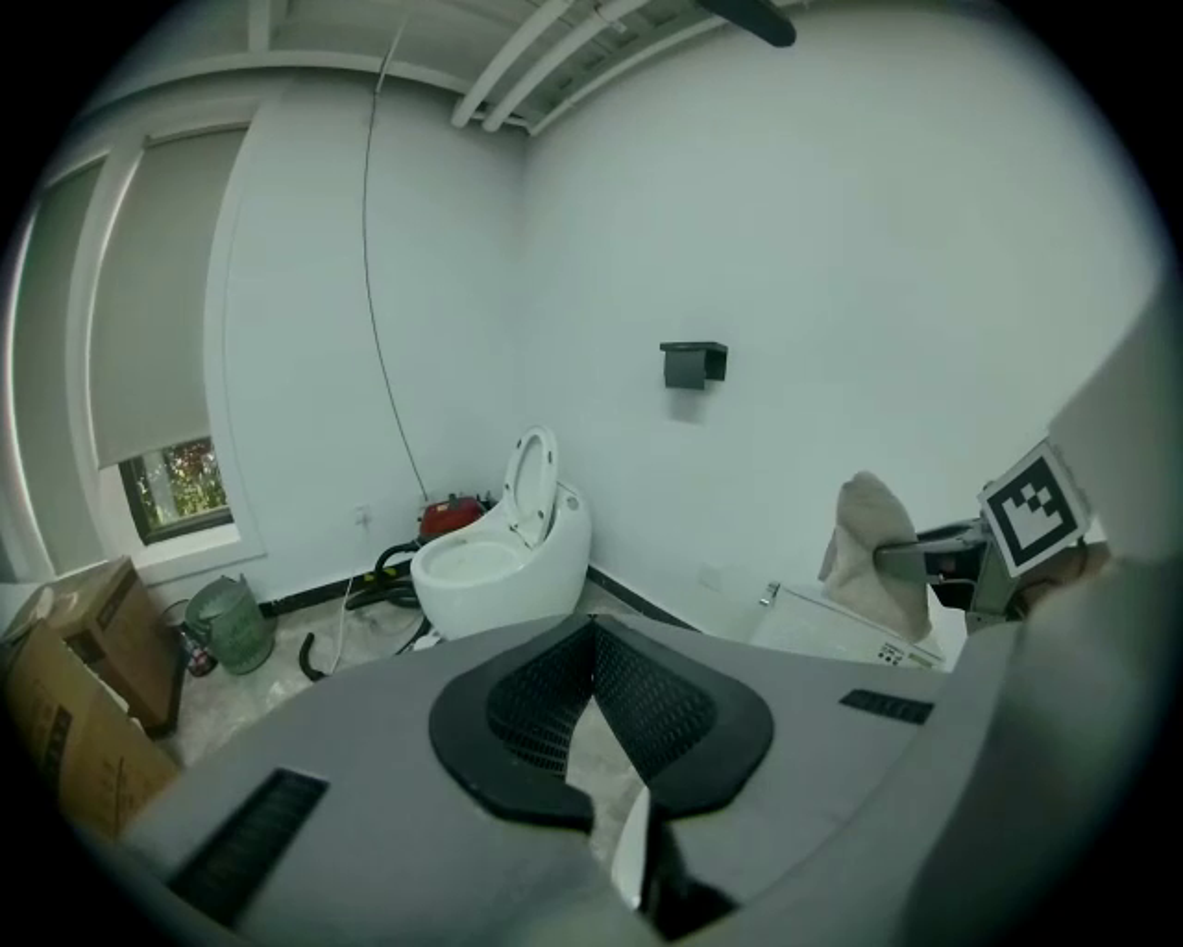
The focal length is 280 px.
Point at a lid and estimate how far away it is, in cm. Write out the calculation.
Position in the image: (531, 474)
Opposite edges: (524, 540), (536, 428)
Apparent size = sqrt((536 - 524)**2 + (540 - 428)**2) = 113 px
Physical size ~ 42.3 cm
Distance from the camera = focal length * physical size / apparent size = 280 * 42.3 / 113 = 104.8 cm
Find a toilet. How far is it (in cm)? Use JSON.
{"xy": [514, 566], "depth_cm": 85.4}
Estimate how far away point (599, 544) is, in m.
1.345
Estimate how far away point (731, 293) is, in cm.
69.0
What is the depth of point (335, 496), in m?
1.067
